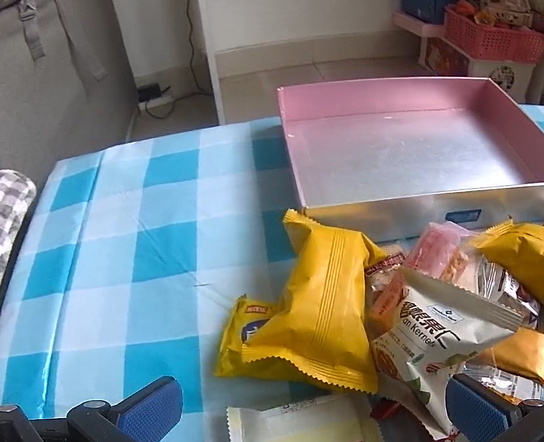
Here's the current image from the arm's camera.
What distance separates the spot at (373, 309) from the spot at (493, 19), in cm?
100 cm
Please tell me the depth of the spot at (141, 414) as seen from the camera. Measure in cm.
10 cm
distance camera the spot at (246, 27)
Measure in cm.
119 cm
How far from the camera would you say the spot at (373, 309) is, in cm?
23 cm
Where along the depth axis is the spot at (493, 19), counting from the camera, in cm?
86 cm
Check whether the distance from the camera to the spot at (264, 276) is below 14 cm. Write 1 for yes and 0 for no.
0
